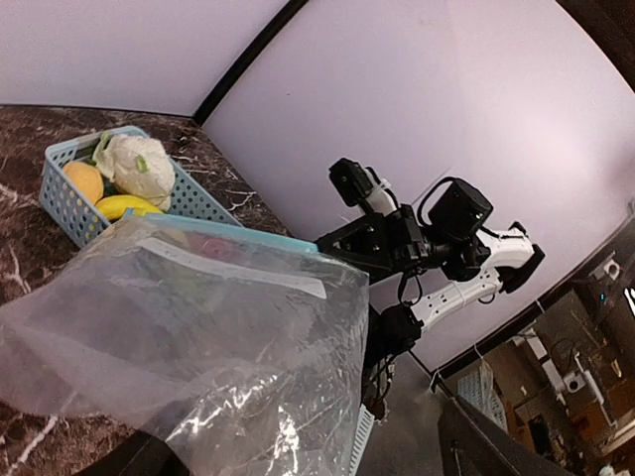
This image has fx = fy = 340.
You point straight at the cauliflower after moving 22.4 cm left and 2.2 cm up.
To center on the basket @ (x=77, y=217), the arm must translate left.
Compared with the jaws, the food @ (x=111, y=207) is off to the left.
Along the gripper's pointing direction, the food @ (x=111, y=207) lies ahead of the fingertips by 30.5 cm.
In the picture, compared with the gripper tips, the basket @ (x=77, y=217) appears higher.
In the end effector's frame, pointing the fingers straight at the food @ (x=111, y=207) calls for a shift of 25.7 cm left and 3.2 cm down.
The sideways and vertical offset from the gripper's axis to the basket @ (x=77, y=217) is 28.5 cm left and 3.0 cm down.
